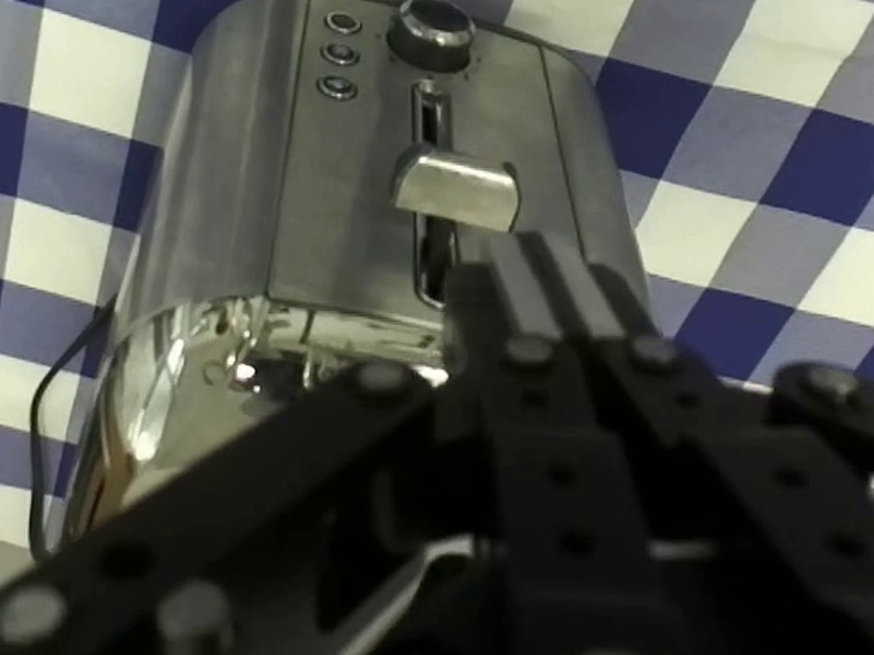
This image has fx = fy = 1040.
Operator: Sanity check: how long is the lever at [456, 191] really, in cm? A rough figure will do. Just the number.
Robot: 3
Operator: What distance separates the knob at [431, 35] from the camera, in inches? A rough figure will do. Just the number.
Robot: 13
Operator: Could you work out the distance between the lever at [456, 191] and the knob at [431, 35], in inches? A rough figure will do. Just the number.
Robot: 3
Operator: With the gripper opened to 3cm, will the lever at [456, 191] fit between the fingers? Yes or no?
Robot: Yes
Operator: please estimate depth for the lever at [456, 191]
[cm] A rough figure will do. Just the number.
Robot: 25
